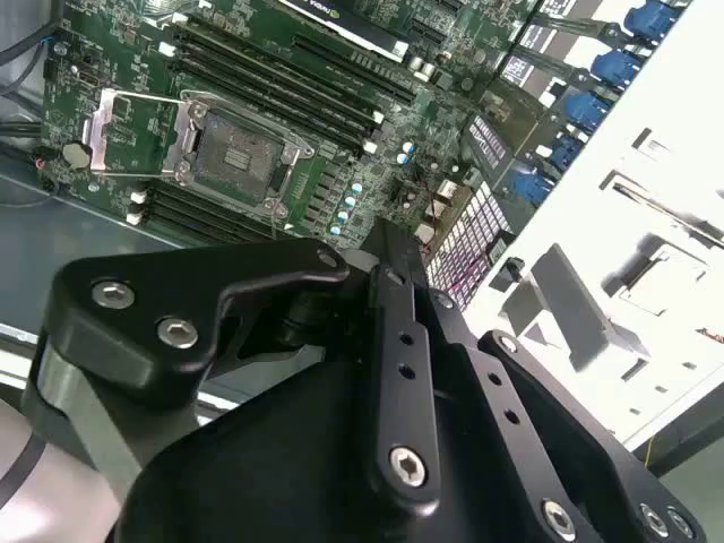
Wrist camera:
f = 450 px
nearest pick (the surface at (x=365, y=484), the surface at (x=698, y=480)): The surface at (x=365, y=484).
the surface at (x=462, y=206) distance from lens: 322 mm.
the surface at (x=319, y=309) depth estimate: 112 mm.
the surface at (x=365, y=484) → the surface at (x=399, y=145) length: 300 mm.
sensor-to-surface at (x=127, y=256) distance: 83 mm.
